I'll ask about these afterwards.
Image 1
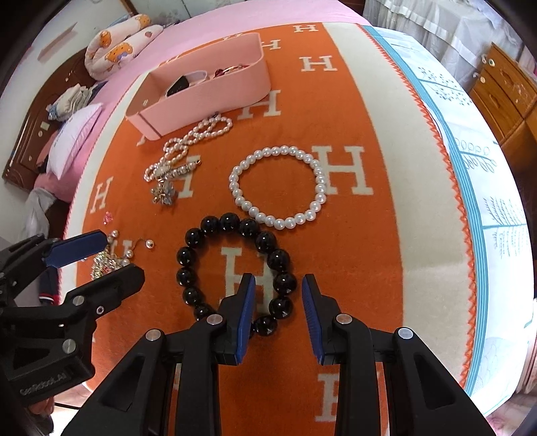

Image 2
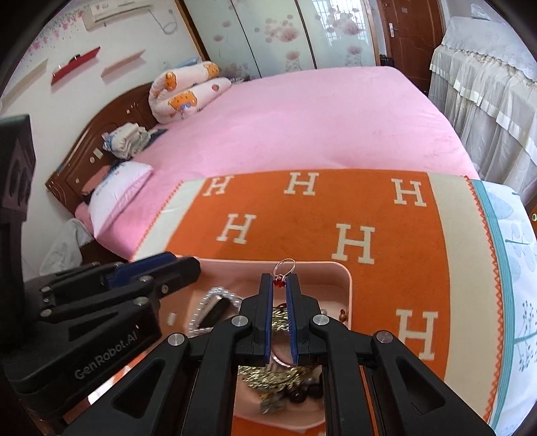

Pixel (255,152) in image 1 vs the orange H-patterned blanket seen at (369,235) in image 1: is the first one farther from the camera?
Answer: Yes
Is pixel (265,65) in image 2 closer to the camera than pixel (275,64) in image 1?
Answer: No
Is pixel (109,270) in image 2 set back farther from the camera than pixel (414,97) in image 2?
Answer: No
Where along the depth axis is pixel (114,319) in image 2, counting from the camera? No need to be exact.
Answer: Approx. 5 centimetres
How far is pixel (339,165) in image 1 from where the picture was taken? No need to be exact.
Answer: Approx. 15 centimetres
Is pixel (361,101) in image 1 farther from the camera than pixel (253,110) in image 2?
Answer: No
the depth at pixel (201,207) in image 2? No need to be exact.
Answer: Approx. 31 centimetres
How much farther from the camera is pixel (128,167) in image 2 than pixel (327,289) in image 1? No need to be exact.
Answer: 59 centimetres
